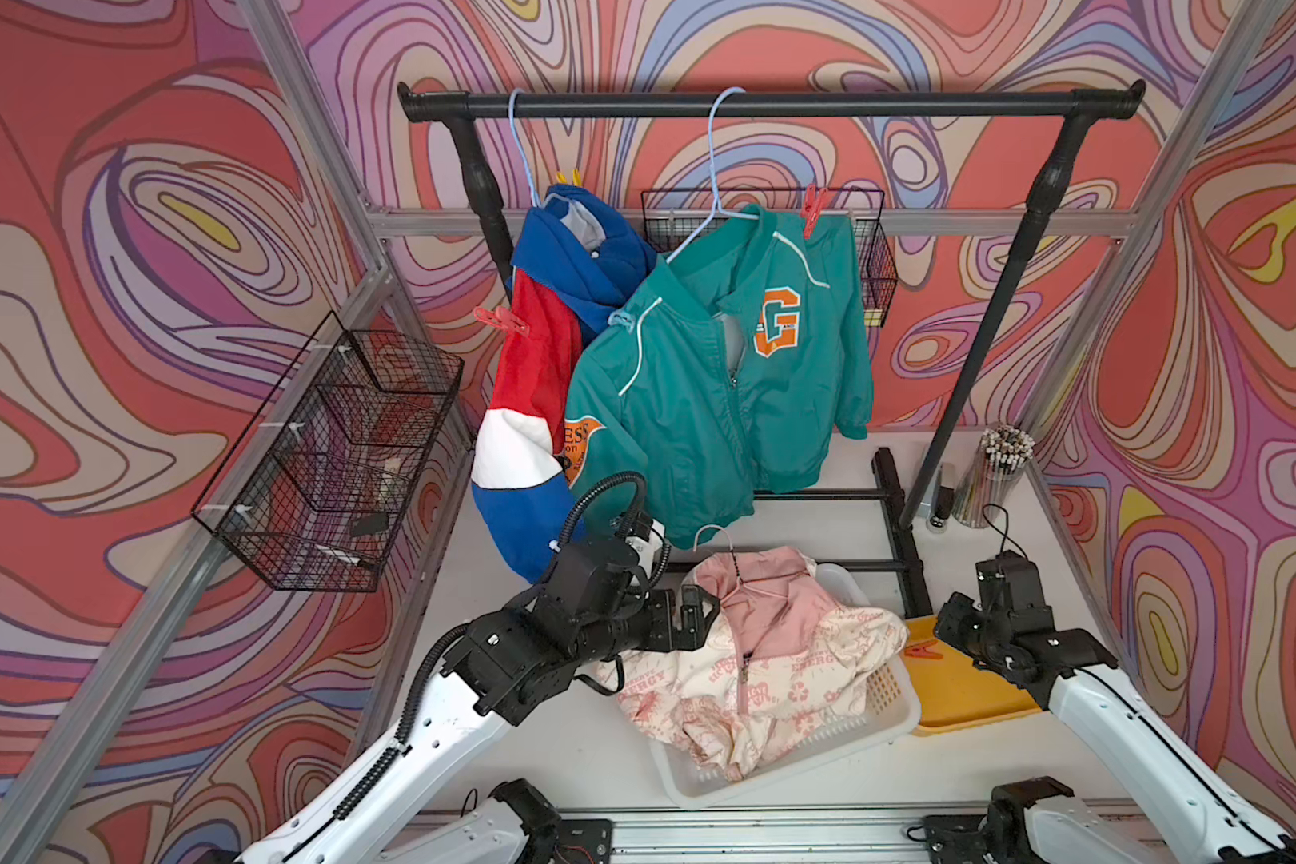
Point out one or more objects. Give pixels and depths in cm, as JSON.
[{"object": "red clothespin on green jacket", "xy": [814, 196], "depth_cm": 91.1}, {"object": "cup of pencils", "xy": [1003, 452], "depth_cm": 94.6}, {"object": "white perforated plastic basket", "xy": [887, 710], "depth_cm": 82.7}, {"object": "small black bottle", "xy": [944, 503], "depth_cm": 105.1}, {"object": "red clothespin on blue jacket", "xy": [512, 322], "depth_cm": 54.6}, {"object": "black clothes rack", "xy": [908, 511], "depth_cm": 99.9}]
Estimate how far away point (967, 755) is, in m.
0.832
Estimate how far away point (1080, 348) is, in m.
1.078
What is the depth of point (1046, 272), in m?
1.006
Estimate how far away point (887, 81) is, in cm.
79.7
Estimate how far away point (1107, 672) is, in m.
0.554
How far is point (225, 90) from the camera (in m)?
0.673
